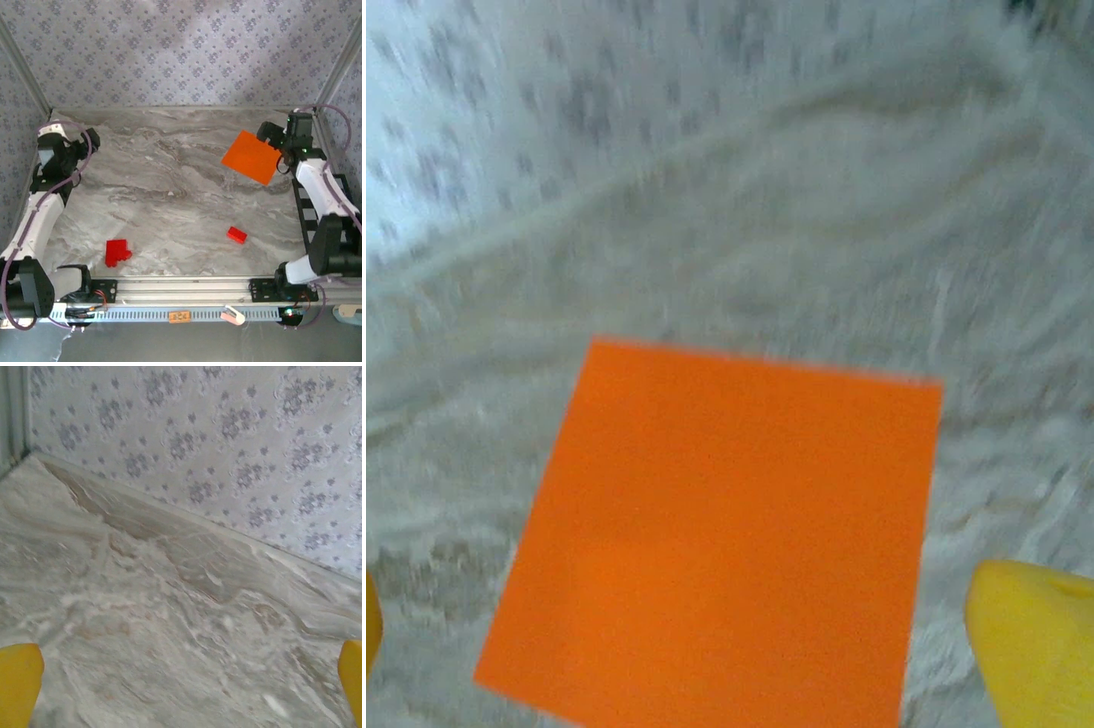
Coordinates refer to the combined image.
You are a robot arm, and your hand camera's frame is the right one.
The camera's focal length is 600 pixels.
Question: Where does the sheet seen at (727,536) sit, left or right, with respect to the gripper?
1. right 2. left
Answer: 1

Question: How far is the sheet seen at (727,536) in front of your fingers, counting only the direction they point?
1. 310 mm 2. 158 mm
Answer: 2

